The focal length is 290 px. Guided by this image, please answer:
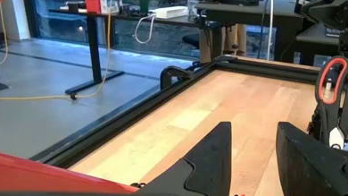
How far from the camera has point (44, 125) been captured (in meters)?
2.317

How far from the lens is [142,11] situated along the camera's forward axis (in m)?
2.387

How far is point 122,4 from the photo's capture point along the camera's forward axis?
2.483m

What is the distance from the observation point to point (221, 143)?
8.1 centimetres

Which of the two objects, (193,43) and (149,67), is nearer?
(193,43)

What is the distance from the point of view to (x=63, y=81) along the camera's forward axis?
10.496 feet

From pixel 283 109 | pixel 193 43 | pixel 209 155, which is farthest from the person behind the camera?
pixel 193 43

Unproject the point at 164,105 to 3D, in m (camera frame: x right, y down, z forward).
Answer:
(-0.016, 0.014, 0.586)

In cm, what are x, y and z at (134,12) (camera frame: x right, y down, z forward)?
(-30.0, -68.4, 235.0)

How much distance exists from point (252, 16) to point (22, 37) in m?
4.686

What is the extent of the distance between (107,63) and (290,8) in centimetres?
297.2

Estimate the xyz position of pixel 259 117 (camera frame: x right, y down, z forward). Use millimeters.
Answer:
(161, 37, 528)

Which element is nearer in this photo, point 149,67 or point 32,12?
point 149,67

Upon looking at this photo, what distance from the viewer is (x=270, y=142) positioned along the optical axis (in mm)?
446

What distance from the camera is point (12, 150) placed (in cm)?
201.4

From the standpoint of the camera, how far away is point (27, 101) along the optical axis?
275.2 cm

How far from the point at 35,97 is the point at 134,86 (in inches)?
34.70

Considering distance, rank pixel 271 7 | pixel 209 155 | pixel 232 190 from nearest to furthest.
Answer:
pixel 209 155
pixel 232 190
pixel 271 7

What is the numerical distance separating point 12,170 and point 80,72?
11.588 ft

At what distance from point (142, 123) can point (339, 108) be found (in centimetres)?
31.9

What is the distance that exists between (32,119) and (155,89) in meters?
1.091

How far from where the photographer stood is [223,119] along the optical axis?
52.7 cm
